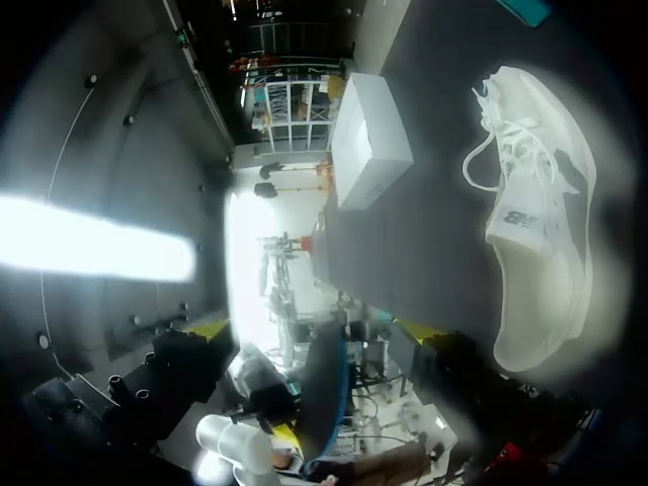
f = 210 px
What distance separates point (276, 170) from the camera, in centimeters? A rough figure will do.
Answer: I'd estimate 485 centimeters.
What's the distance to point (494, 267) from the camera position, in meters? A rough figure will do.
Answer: 0.21 meters, roughly.
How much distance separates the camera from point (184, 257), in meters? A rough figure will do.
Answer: The depth is 3.60 meters.
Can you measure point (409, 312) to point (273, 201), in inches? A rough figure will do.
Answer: My estimate is 184 inches.
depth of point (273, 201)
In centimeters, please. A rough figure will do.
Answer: It's roughly 483 centimeters from the lens.
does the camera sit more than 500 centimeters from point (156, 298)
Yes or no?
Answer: no
